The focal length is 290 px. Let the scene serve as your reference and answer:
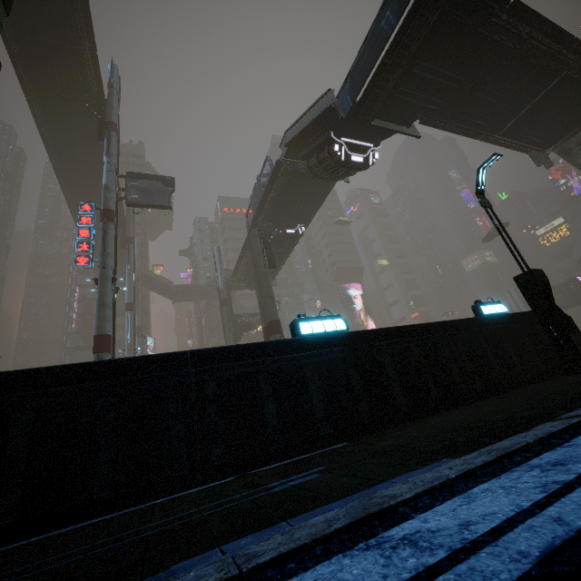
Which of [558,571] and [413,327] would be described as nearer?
[558,571]

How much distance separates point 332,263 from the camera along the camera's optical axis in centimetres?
7700

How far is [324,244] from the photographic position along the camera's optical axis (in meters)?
79.9

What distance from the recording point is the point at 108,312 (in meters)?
17.0

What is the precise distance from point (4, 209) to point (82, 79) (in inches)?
2404

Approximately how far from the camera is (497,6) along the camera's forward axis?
40.1ft

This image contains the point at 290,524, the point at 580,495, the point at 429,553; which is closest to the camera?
the point at 429,553

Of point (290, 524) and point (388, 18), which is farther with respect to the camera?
point (388, 18)

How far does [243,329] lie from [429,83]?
99.3ft

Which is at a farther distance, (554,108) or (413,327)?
(554,108)

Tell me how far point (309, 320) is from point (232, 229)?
224 feet

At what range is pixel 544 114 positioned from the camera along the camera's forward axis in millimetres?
18078

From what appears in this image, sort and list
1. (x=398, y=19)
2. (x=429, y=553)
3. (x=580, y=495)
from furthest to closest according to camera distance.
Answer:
(x=398, y=19) → (x=580, y=495) → (x=429, y=553)

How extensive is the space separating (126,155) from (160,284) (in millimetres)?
41611

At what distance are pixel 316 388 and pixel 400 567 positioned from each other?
169 inches

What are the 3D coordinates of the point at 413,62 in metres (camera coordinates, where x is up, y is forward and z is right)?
(10.55, 13.43, 5.69)

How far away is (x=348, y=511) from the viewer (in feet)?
5.62

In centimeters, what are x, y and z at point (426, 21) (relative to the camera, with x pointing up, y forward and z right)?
(1066, 1151, 538)

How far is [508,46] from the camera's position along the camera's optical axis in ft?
45.1

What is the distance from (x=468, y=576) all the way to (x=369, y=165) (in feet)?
64.5

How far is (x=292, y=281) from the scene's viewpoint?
73.6 m

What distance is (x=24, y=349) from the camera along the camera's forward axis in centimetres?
6919

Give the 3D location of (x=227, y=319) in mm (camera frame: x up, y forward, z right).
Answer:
(-3541, 35969, -7812)
